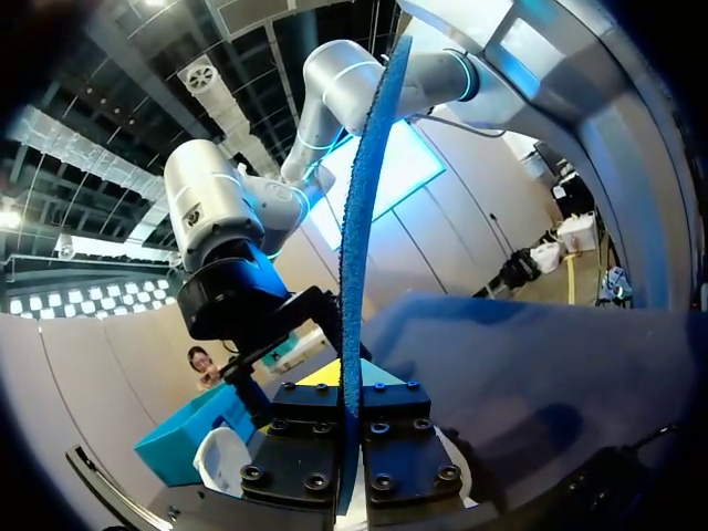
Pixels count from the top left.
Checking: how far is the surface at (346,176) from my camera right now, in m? 1.631m
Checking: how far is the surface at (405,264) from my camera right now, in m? 2.116m
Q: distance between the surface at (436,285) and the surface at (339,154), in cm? 144.2cm
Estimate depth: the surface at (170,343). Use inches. 72.0in
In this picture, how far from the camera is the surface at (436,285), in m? 2.104m
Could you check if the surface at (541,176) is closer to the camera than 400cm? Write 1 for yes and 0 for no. 1
